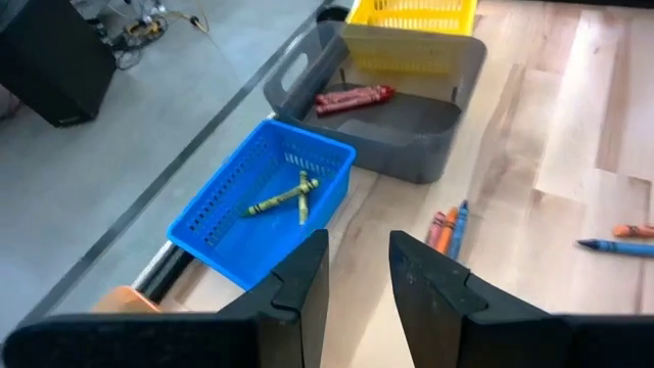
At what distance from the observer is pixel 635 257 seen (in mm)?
261

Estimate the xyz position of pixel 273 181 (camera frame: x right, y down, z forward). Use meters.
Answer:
(-0.062, -0.006, 0.365)

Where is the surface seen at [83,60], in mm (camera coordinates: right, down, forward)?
(-1459, -746, 1936)

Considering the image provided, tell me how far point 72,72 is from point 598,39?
232.9cm

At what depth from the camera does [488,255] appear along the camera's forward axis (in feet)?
0.928

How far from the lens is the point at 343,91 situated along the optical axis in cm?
43.0

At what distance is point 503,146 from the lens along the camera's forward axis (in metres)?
0.342

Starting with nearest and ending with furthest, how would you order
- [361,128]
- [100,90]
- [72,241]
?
[361,128], [72,241], [100,90]

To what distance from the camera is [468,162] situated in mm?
339

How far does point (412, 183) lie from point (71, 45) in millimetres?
2335

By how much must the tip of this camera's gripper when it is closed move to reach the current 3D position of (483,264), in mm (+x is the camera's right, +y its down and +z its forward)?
(120, 46, 170)

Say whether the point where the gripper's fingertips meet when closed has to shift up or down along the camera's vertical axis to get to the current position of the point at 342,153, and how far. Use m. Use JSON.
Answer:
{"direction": "up", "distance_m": 0.050}

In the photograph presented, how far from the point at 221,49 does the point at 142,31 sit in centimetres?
75.6

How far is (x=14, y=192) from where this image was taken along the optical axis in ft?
5.620

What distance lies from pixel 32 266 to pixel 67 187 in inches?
16.43

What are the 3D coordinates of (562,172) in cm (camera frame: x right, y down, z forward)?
(22.2, -1.4, 31.3)

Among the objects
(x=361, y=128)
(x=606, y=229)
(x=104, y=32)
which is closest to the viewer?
(x=606, y=229)

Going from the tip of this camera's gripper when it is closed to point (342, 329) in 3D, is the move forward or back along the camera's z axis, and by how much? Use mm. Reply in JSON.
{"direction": "forward", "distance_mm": 161}

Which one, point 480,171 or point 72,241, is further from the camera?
point 72,241

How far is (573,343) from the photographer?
0.121 ft

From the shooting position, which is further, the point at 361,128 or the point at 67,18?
the point at 67,18

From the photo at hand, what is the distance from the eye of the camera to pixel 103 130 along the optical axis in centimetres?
187.2

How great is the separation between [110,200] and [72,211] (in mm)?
200

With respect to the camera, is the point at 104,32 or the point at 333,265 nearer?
the point at 333,265

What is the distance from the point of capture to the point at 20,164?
1834 millimetres

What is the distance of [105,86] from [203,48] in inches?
26.01

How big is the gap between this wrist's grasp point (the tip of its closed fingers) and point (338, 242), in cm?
20.9
